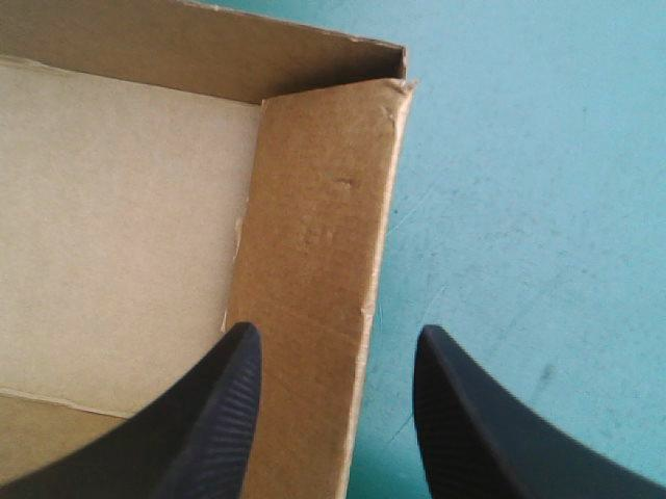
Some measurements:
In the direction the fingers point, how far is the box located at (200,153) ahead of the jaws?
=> Still 16.6 centimeters.
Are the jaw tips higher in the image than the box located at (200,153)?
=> No.
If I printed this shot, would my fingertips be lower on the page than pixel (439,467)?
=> No.
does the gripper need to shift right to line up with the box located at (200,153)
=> No.
